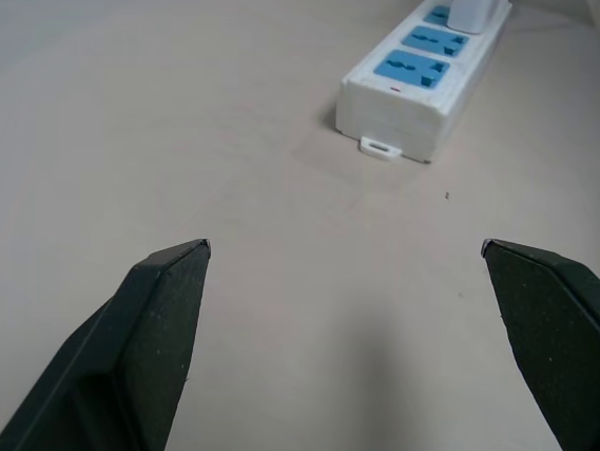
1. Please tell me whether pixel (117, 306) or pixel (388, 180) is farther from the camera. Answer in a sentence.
Out of pixel (117, 306) and pixel (388, 180), the one further from the camera is pixel (388, 180).
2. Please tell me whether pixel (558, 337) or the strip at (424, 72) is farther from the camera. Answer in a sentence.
Out of pixel (558, 337) and the strip at (424, 72), the one further from the camera is the strip at (424, 72).
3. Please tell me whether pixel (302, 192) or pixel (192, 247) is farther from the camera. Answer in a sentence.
Out of pixel (302, 192) and pixel (192, 247), the one further from the camera is pixel (302, 192).
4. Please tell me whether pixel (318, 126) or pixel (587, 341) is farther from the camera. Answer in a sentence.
Out of pixel (318, 126) and pixel (587, 341), the one further from the camera is pixel (318, 126).
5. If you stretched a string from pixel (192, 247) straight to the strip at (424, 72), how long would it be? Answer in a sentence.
The actual distance between pixel (192, 247) and the strip at (424, 72) is close to 17.1 cm.
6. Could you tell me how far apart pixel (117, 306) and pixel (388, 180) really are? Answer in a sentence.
The distance of pixel (117, 306) from pixel (388, 180) is about 16.4 cm.
